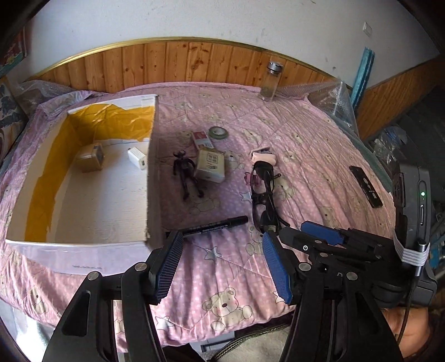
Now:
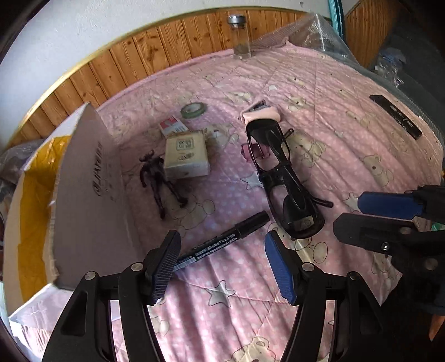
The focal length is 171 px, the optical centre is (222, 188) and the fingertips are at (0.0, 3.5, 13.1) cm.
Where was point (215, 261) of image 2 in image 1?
[213, 234]
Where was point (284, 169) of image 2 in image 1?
[267, 196]
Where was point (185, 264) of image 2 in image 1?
[194, 234]
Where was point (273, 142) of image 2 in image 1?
[266, 178]
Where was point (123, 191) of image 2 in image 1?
[157, 171]
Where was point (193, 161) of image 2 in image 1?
[216, 171]
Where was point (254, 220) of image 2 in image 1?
[240, 219]
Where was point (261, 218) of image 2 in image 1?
[244, 219]
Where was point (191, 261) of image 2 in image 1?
[198, 233]
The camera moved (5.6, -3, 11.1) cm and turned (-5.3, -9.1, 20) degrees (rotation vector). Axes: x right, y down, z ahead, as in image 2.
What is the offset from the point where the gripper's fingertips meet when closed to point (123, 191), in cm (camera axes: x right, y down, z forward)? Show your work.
In image 1: (157, 171)
Lens distortion: too large to triangulate
Depth by eye ≈ 21.7 cm
Right of the camera ≈ -14.3 cm
Down from the camera ≈ 0.4 cm
From the fingertips = (right, down, depth) - fingertips = (-14.3, 0.4, 21.7) - (0.0, 3.5, 13.1) = (-14.3, -3.1, 8.6) cm
Between the fingers? no
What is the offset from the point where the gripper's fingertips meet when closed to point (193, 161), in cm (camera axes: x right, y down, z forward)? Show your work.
In image 1: (216, 171)
Lens distortion: small
Corrected for the turn = (216, 171) rotated by (5.3, 9.1, -20) degrees = (234, 153)
Shift in x = 234 - 193 = 41 px
Pixels from centre = 234 - 222 = 12 px
Depth = (focal length * move right - pixels from centre * move ahead) / shift = (171 * 5.6 - 12 * 11.1) / 41 = (957.6 - 133.2) / 41 = 824.4 / 41 = 20.1 cm
Right of the camera ≈ -3.5 cm
Down from the camera ≈ -3.3 cm
From the fingertips = (right, down, depth) - fingertips = (-3.5, -3.3, 20.1) - (0.0, 3.5, 13.1) = (-3.5, -6.8, 7.0) cm
Between the fingers? no
